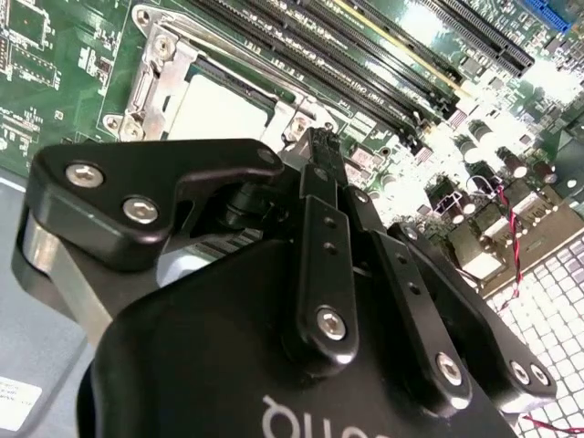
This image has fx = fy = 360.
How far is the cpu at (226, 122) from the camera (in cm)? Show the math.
True span ≈ 3.9 cm
Opposite edges: (181, 105), (260, 135)
Span in pixels = √((260 − 181)² + (135 − 105)²) = 85 px
Distance from the camera = focal length × true span / span in pixels = 360 × 3.9 / 85 = 16.5 cm
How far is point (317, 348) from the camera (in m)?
0.06
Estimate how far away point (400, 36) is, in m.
0.15
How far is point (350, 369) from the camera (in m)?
0.07
